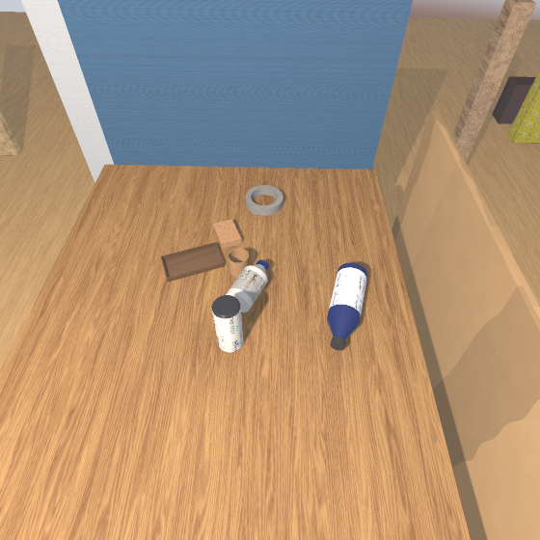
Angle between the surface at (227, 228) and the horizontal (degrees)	0 deg
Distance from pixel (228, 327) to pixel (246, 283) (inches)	5.6 inches
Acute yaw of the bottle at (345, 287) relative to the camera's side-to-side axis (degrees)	74 deg
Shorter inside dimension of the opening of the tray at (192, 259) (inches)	2.8 inches
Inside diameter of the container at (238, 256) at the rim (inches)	1.8 inches
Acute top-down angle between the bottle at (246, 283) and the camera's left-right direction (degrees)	63 deg
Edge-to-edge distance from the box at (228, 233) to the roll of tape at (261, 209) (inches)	2.8 inches
